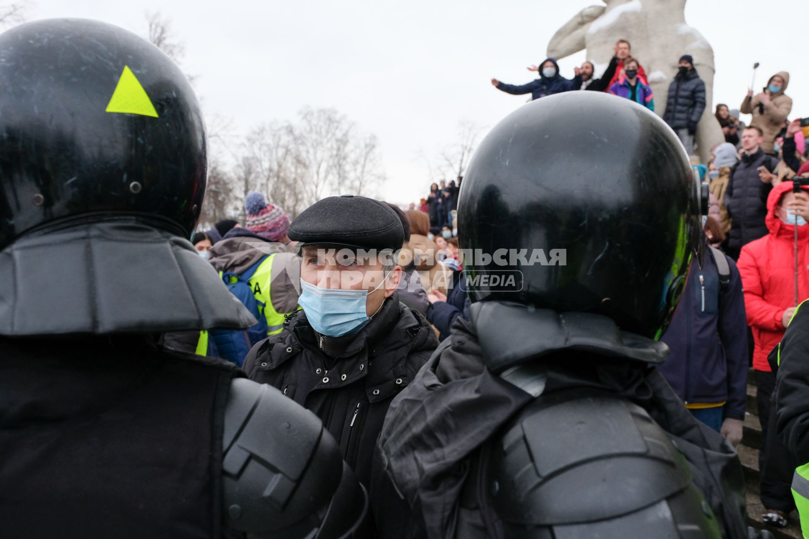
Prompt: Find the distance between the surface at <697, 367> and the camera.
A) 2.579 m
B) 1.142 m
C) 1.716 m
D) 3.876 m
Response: C)

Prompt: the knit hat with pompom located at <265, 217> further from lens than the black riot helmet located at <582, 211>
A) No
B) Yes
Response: B)

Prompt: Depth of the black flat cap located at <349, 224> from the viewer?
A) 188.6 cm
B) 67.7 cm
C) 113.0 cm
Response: C)

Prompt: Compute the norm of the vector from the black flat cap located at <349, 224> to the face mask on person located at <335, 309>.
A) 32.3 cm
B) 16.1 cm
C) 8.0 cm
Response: B)

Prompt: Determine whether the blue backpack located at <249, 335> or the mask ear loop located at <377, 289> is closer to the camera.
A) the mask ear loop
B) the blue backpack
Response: A)

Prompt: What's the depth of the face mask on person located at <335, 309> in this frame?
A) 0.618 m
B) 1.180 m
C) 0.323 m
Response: B)

